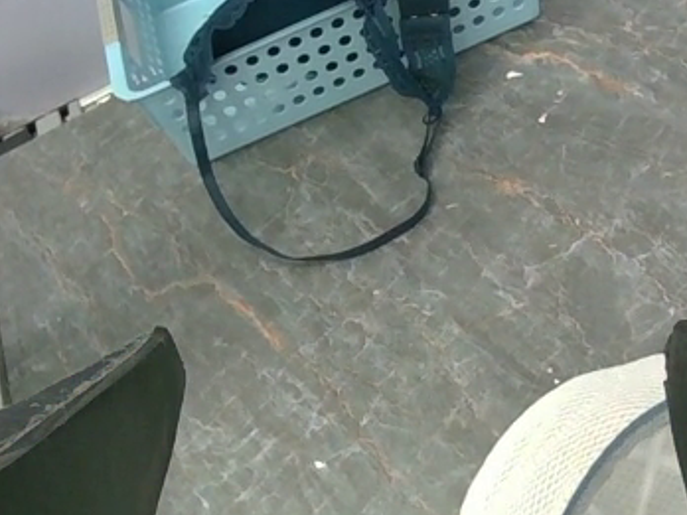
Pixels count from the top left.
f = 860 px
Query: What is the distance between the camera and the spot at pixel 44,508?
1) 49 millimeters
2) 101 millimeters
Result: 2)
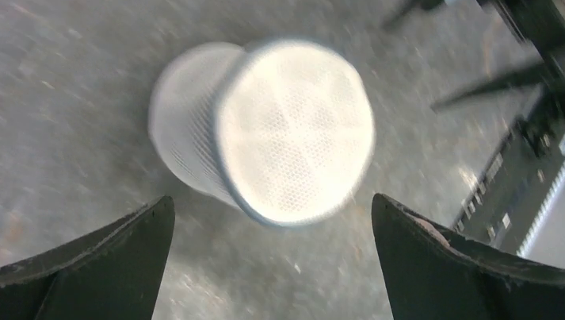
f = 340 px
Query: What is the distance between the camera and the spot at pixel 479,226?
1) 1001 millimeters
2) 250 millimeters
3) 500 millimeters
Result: 3)
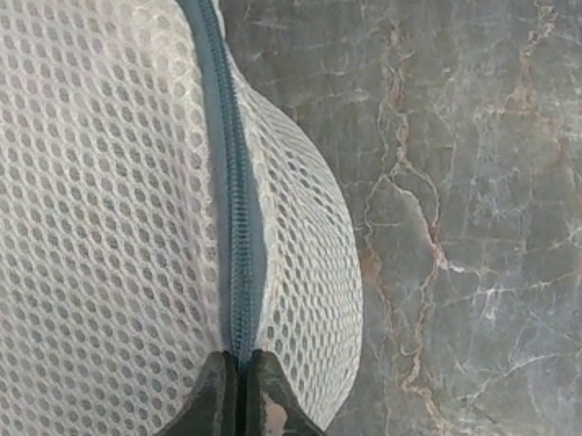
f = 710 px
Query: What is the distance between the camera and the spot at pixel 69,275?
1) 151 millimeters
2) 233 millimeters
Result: 1)
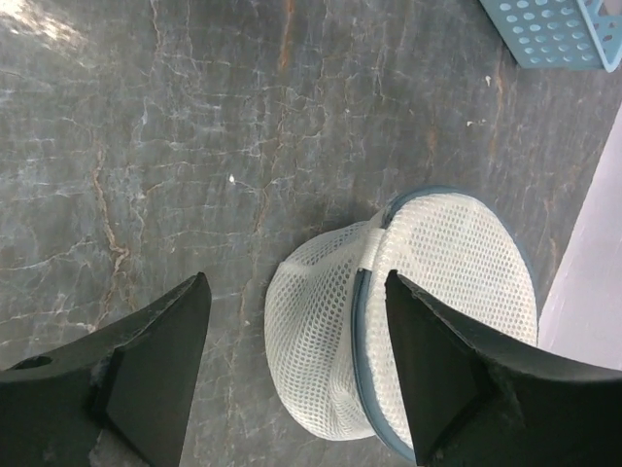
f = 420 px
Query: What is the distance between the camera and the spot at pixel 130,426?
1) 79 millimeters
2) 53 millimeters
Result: 1)
